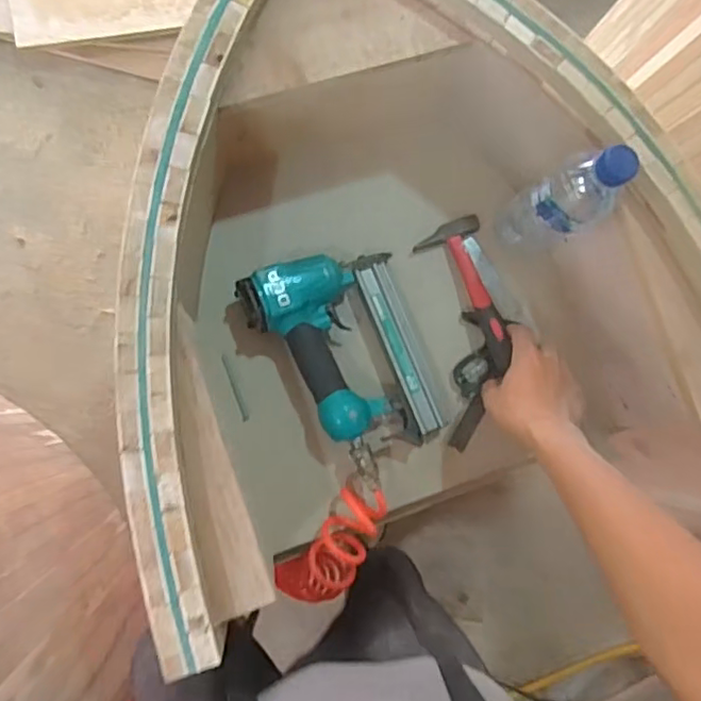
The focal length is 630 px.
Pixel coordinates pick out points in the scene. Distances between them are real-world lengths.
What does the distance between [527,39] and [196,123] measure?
30.5 centimetres

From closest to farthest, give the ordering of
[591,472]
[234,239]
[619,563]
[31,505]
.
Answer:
[619,563] < [591,472] < [234,239] < [31,505]

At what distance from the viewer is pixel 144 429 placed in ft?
1.598

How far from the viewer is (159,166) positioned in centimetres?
50.3

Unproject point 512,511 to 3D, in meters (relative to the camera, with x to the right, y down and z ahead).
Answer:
(0.364, 0.362, 1.419)

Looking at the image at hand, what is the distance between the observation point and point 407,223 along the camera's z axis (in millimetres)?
745

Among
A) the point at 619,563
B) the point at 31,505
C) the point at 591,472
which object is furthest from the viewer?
the point at 31,505

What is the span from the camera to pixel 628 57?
3.381 ft

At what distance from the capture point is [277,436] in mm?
696

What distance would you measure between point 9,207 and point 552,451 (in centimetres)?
132.9

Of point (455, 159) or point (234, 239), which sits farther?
point (455, 159)

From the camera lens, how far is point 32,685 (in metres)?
0.688

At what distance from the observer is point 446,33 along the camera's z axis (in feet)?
1.961

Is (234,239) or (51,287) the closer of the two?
(234,239)

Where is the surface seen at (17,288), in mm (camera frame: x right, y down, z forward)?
(-720, -133, 1361)

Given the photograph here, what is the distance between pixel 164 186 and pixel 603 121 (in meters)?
0.391

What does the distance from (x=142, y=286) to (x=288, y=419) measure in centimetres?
26.0

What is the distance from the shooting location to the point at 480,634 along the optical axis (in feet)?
4.704

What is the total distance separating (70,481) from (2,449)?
0.140 m

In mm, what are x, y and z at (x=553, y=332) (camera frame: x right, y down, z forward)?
(245, -22, 760)

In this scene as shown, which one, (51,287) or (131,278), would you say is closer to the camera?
(131,278)

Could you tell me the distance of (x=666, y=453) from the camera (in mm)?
1024

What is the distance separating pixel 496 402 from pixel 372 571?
0.874 feet
